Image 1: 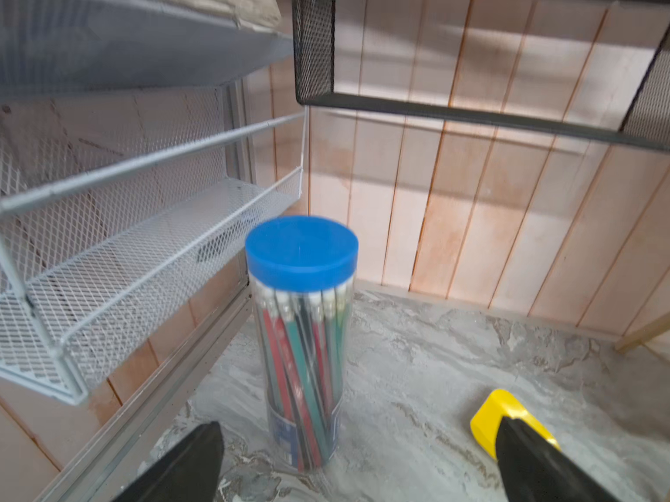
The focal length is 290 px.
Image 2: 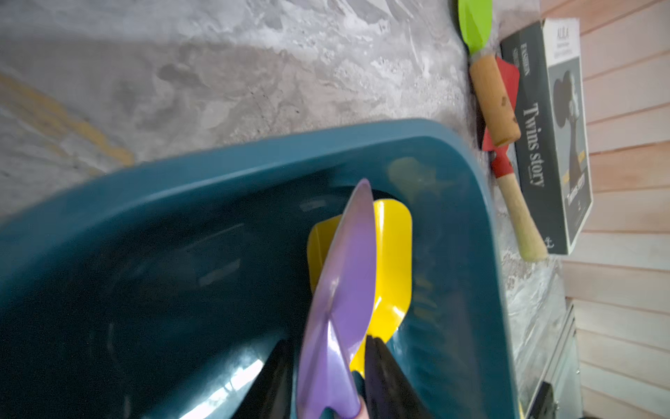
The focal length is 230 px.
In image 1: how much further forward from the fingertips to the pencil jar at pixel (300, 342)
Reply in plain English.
Roughly 3.1 inches.
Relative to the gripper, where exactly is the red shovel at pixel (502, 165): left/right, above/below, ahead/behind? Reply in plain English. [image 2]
7.6 inches right, 0.6 inches up and 7.6 inches forward in the hand's frame.
